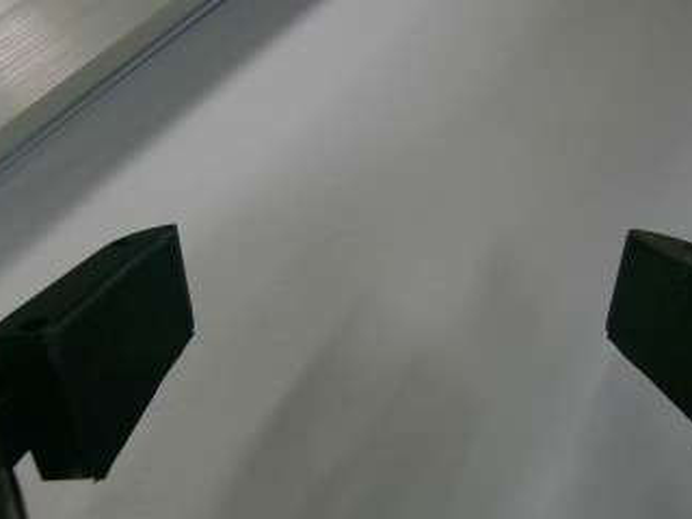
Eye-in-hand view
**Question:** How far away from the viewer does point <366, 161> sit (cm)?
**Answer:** About 17.3 centimetres

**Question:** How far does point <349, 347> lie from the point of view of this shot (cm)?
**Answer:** About 14.0 centimetres

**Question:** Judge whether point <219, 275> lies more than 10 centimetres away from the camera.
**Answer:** Yes

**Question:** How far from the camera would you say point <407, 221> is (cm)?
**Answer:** About 15.9 centimetres

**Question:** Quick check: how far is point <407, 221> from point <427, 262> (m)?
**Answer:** About 0.017 metres

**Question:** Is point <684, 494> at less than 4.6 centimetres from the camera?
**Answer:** No

